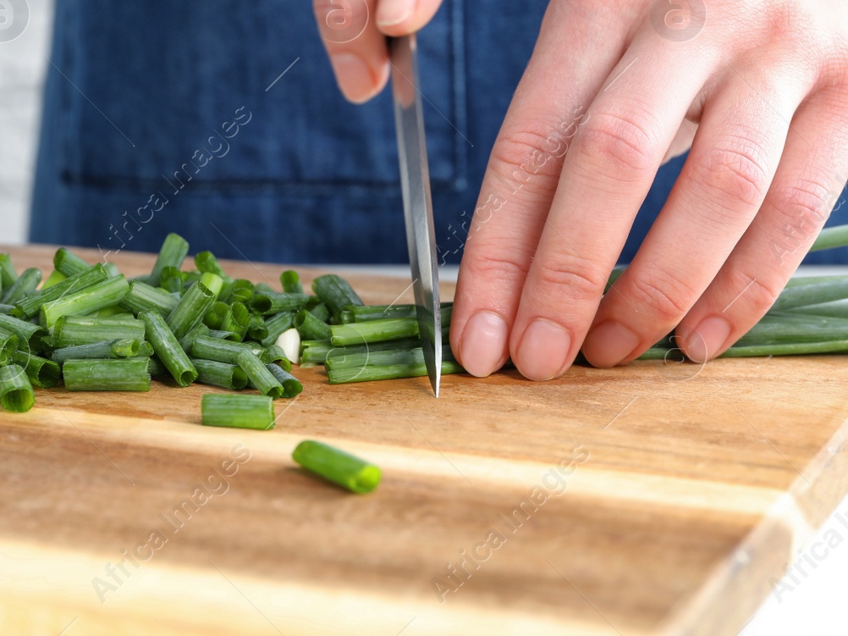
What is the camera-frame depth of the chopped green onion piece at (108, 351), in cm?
87.0
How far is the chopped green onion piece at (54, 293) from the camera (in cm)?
89.5
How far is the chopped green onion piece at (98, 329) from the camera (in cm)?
87.6
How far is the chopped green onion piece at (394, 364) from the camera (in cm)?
87.0
